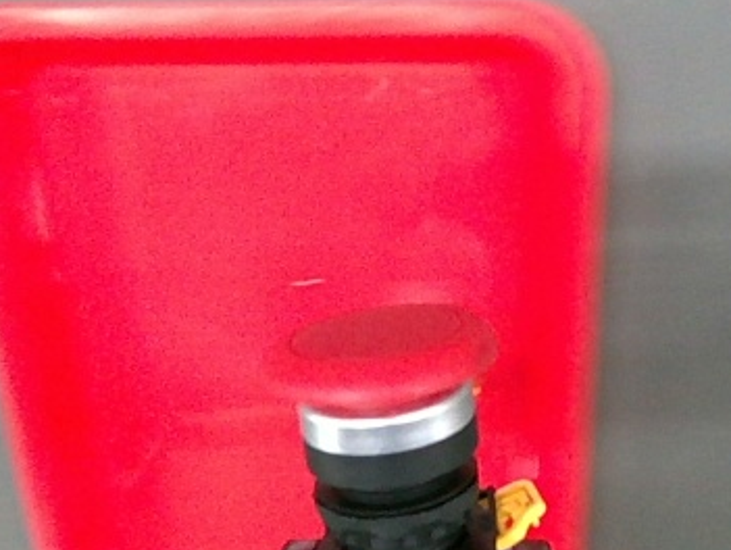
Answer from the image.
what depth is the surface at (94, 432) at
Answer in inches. 16.5in
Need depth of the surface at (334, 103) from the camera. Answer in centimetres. 34.9cm
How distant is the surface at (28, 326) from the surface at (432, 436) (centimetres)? 31.4cm
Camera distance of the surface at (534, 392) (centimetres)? 37.2cm
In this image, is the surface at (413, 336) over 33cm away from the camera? No
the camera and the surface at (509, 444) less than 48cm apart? Yes
